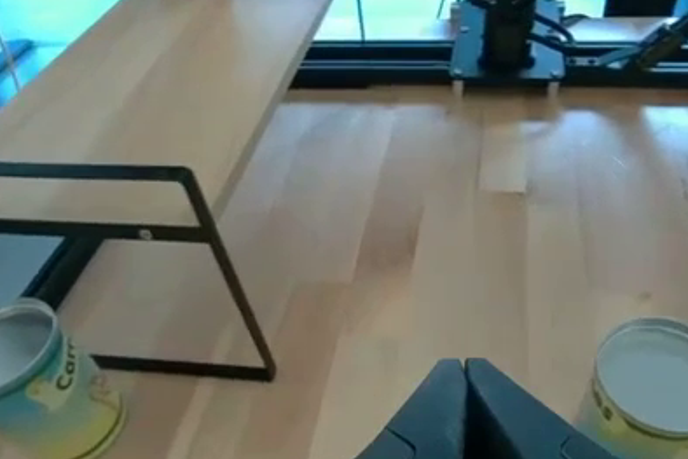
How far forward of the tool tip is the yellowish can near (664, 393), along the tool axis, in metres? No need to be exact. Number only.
0.15
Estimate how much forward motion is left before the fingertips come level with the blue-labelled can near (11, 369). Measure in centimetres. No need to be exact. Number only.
19
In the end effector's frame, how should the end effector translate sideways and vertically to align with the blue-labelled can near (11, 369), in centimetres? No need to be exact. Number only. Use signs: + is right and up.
(-24, -10)
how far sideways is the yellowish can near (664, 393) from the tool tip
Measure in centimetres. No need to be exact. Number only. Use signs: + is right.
+12
